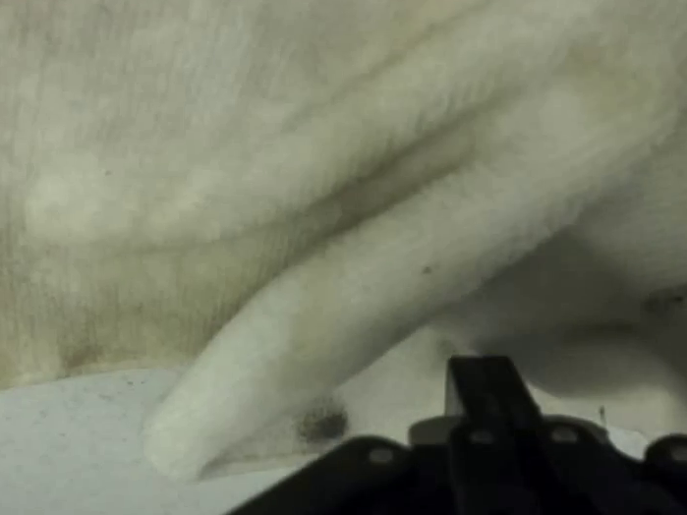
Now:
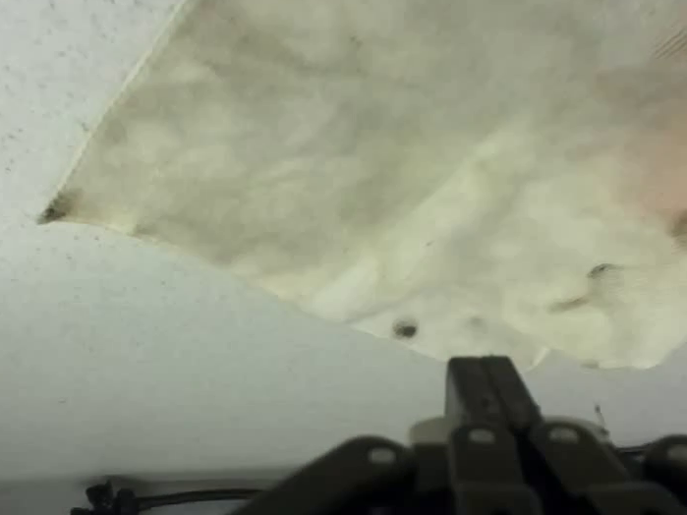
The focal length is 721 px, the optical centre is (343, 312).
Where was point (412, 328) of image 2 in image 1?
hidden
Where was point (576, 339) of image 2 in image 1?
hidden
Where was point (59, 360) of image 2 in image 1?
out of view
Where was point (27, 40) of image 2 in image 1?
out of view
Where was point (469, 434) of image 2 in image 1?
on the gripper
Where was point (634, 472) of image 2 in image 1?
on the gripper
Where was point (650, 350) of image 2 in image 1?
out of view
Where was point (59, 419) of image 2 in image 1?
out of view
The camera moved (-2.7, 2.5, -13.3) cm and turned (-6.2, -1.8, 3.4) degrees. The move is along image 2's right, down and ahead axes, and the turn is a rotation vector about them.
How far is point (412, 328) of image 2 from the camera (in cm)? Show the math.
In image 1: hidden, so can't triangulate
Estimated depth ≈ 41.5 cm
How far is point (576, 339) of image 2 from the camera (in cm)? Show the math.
In image 1: hidden, so can't triangulate
Estimated depth ≈ 42.3 cm
